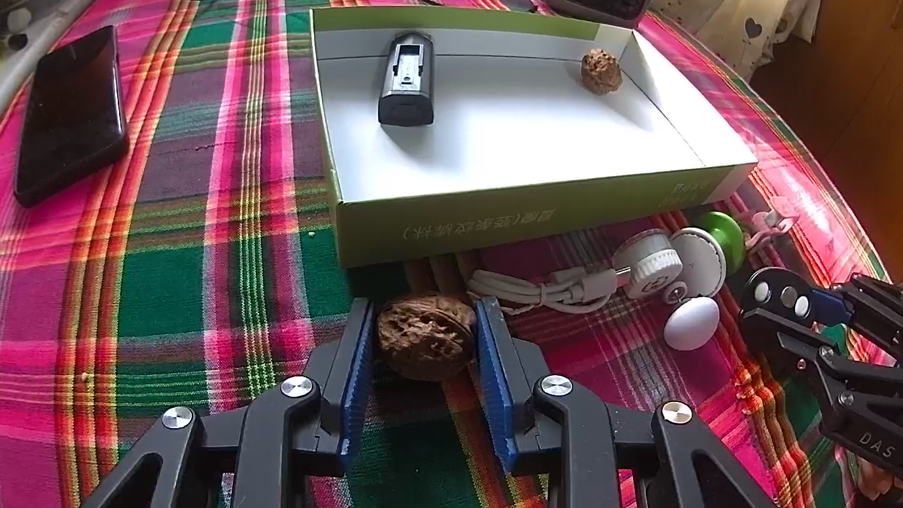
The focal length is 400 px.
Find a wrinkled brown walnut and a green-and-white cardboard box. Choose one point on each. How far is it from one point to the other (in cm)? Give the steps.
Wrinkled brown walnut: pixel (425, 335), depth ≈ 10.6 cm
Green-and-white cardboard box: pixel (523, 155), depth ≈ 19.6 cm
Difference in the image plane ≈ 7.8 cm
Depth difference = 19.6 - 10.6 = 9.0 cm
Total distance = √(difference in the image plane² + depth difference²) = √(7.8² + 9.0²) = 11.9 cm
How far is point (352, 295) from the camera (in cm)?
13.8
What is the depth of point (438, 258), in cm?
15.3
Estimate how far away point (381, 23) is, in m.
0.22
